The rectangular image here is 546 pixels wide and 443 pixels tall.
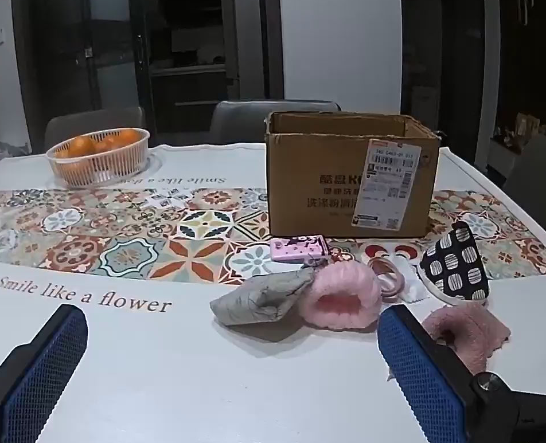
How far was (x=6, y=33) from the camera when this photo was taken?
1431mm

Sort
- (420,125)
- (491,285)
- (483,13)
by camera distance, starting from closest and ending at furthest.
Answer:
(491,285) < (420,125) < (483,13)

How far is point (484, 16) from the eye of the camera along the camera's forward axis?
7.110 ft

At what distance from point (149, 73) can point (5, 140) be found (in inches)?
43.74

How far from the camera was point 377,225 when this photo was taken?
0.48 m

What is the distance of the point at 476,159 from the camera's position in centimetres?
269.8

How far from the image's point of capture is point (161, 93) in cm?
345.6

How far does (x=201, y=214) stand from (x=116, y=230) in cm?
14.3

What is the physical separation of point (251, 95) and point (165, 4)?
242.6 cm

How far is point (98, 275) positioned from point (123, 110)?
720mm

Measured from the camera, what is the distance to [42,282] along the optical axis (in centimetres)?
39.4

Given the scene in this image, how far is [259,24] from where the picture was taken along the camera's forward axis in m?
1.55

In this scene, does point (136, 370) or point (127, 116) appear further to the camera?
point (127, 116)

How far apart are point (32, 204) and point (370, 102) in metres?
1.50

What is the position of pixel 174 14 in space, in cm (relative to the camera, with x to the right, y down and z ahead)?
(-102.5, -226.3, 325.1)

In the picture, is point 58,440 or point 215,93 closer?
point 58,440

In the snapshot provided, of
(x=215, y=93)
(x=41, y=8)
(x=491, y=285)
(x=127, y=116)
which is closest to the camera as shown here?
(x=491, y=285)

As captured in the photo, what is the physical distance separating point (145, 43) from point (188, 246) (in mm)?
1570

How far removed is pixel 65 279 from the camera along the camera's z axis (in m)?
0.40

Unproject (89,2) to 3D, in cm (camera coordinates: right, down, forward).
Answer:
(-99.1, -122.8, 148.5)

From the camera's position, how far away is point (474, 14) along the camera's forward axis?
2.33m

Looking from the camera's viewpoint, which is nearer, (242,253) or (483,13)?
(242,253)

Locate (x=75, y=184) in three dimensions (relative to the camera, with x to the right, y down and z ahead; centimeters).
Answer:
(-42.8, -7.8, 68.0)
